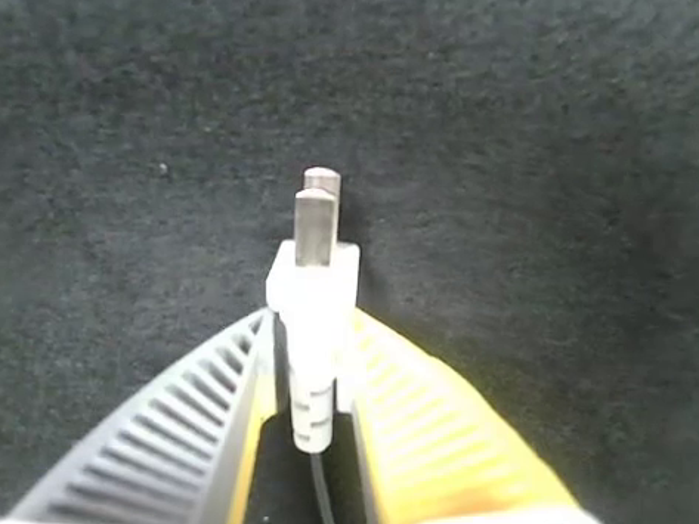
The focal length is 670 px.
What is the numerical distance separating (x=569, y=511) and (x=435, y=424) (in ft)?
0.073

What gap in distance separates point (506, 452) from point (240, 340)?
0.147 feet

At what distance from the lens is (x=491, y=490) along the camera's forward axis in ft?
0.283

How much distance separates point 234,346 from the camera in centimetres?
10.9

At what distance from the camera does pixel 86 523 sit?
0.261ft

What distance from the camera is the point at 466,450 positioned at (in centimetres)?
9.2

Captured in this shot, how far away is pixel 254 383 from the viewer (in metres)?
0.106

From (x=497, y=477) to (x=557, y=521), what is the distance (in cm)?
1.1

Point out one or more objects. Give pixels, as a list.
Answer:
- white two-prong plug (309,301)
- prongs (312,222)

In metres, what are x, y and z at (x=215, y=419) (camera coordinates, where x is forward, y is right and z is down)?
(0.094, -0.019, 0.022)

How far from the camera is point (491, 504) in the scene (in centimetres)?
8.5

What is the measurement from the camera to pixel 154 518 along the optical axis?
81 mm

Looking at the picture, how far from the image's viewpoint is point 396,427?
97mm

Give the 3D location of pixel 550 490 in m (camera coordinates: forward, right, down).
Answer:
(0.086, 0.025, 0.028)
